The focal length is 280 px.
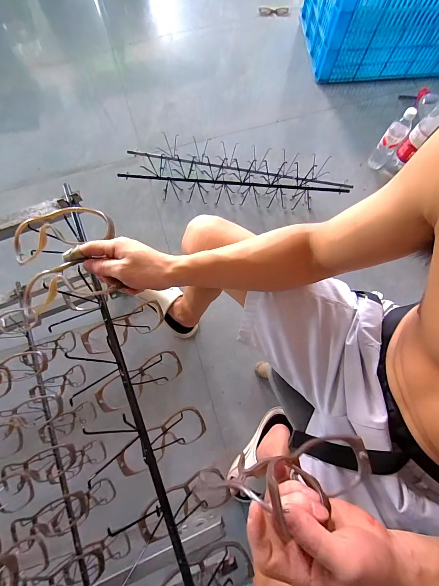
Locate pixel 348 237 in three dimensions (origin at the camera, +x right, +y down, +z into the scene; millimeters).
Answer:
(144, -61, 309)

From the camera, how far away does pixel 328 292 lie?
17.74 inches

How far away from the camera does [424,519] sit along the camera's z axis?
0.346 meters

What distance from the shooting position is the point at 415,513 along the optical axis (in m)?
0.347

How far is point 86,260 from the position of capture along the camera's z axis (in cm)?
35.6

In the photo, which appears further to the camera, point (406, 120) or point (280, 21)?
point (280, 21)

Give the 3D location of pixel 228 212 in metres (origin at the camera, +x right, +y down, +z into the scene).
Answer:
(0.032, -0.272, 0.952)

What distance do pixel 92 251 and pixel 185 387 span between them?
525 mm

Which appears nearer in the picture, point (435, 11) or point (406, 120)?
point (406, 120)

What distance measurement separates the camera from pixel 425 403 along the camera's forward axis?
0.316 meters

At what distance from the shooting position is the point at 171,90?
1.305 metres

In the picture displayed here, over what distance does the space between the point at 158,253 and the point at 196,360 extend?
0.515 meters

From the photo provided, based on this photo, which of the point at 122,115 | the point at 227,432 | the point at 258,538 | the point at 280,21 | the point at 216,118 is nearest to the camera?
the point at 258,538

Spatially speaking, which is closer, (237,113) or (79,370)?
(79,370)

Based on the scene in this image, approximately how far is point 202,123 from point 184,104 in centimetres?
8.4

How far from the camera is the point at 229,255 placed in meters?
0.376

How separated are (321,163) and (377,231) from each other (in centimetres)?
89.3

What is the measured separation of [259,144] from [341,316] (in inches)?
32.61

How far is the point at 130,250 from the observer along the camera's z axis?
1.125 ft

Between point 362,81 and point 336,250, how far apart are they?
4.016 ft

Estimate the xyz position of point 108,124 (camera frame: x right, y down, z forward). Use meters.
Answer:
(-0.371, -0.561, 0.949)

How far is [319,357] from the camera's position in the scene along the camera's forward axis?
454mm

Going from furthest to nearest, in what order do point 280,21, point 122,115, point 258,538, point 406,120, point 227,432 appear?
point 280,21, point 122,115, point 406,120, point 227,432, point 258,538
